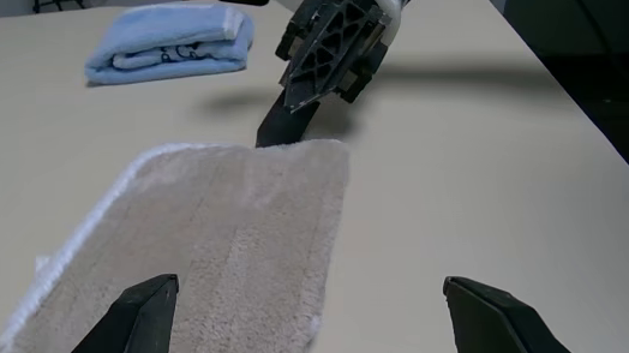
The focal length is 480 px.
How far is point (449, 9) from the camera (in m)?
0.568
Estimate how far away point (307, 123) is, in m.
0.357
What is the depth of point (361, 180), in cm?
31.6
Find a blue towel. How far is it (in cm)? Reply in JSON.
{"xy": [177, 40], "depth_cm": 47.9}
